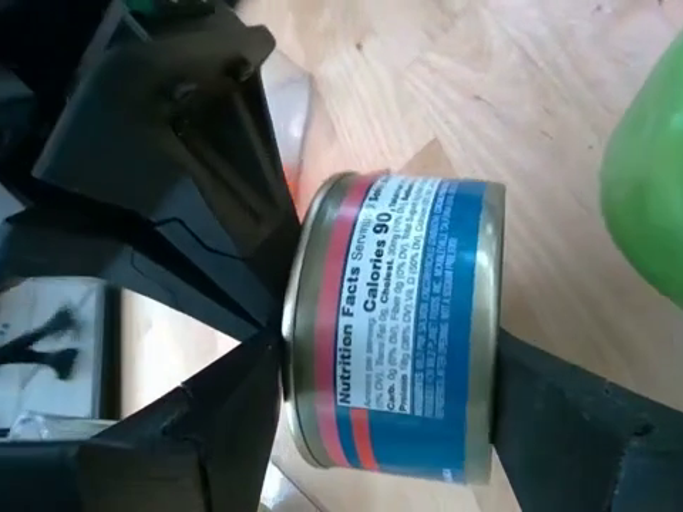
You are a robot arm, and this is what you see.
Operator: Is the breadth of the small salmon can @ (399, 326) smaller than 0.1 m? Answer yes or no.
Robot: Yes
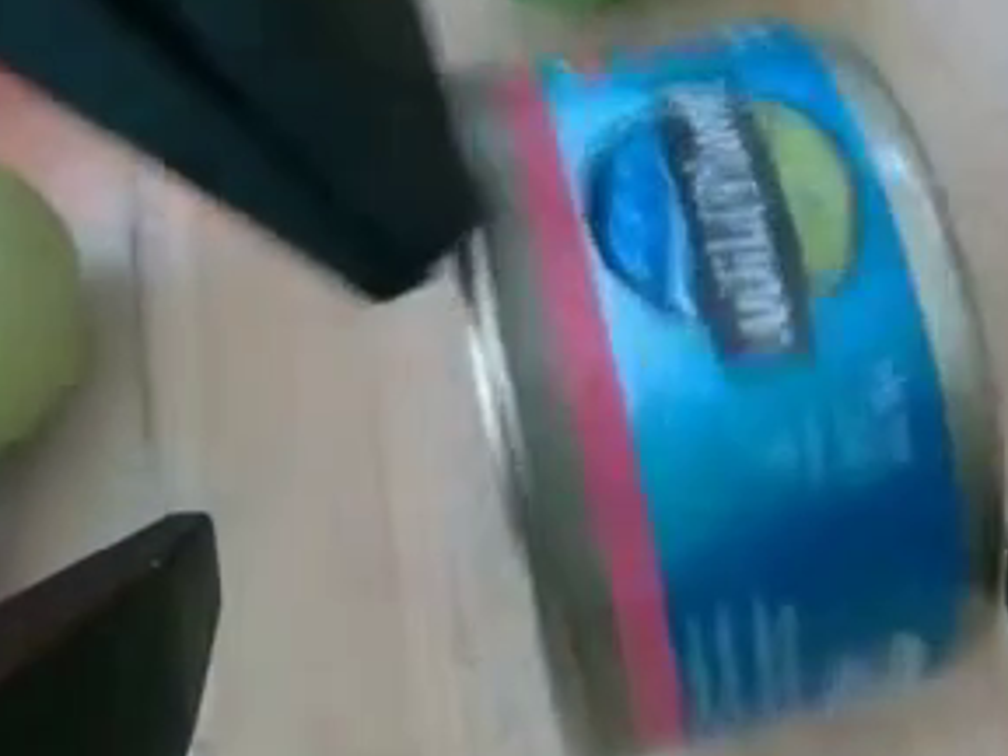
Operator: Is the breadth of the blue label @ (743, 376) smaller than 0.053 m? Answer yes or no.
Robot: Yes
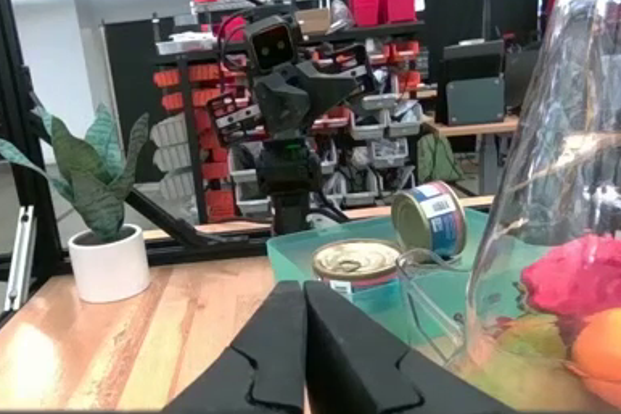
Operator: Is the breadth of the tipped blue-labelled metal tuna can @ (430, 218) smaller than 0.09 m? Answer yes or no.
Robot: Yes
